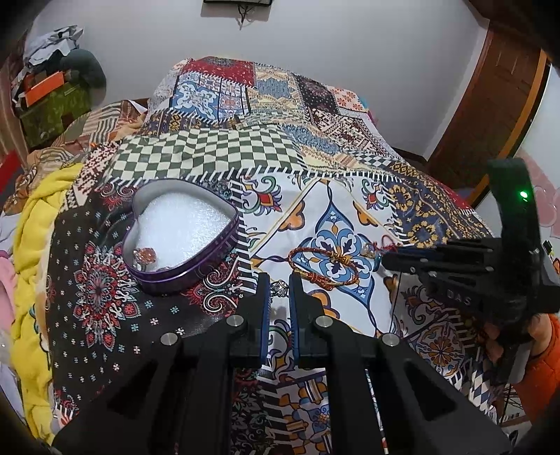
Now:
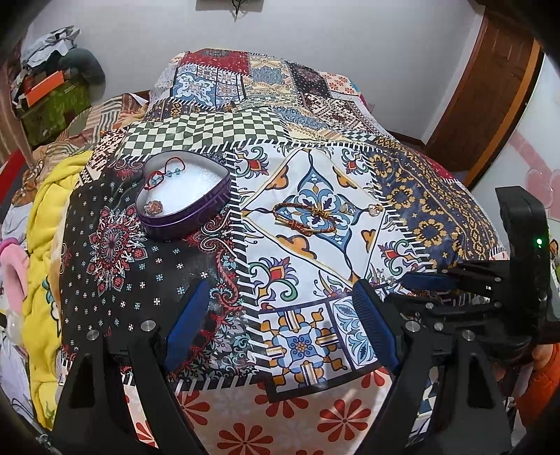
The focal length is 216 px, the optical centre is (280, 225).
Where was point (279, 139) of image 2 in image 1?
[293, 167]
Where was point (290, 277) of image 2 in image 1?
hidden
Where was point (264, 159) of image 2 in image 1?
[277, 192]
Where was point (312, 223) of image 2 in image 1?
[332, 272]
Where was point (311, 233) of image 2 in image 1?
[332, 287]
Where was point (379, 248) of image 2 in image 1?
[402, 295]
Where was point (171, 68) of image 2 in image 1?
[172, 76]
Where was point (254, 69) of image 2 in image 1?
[260, 80]
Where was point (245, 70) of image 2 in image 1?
[250, 81]
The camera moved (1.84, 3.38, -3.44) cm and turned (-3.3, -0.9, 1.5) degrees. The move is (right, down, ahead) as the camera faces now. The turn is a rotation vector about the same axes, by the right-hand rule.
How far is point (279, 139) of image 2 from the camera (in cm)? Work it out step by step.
Match in image 1: (293, 167)
Lens distortion: small
Without the rotation = (293, 167) rotated by (3.3, 0.9, -1.5) degrees = (295, 153)
Disparity in x = 295 - 279 = 16 px
Pixels from centre = 295 - 280 = 15 px
Depth = (focal length · move right - pixels from centre · move ahead) / disparity = (216 · 1.84 - 15 · (-3.44)) / 16 = (397.44 - (-51.6)) / 16 = 449.04 / 16 = 28.1 cm
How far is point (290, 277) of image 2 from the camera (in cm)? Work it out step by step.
Match in image 1: hidden, so can't triangulate
Depth by eye ≈ 18.2 cm
